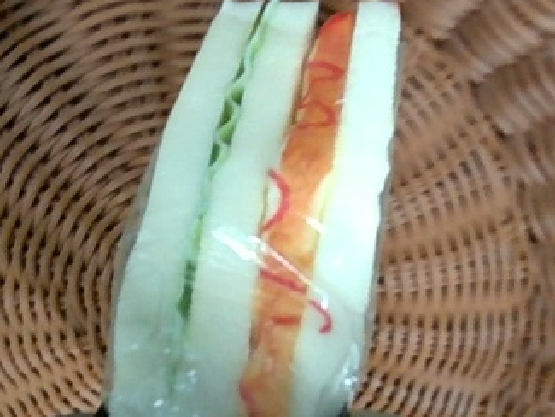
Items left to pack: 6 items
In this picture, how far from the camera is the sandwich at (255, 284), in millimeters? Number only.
128
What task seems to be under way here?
The gripper seems to be picking up or putting down a wrapped sandwich at a basket.
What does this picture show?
A sandwich in clear plastic wrap is seen up close against brown wickerwork.
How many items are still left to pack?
There are 6 items left to pack.
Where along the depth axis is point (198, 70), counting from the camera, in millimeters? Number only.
154
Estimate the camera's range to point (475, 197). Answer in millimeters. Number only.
211
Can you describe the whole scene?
A wrapped sandwich with pale bread stands out in front of a brown woven basket. One layer of filling is green and frilly, and another is orange with red squiggles. Dark parts, probably the gripper's, just show at the bottom edge.
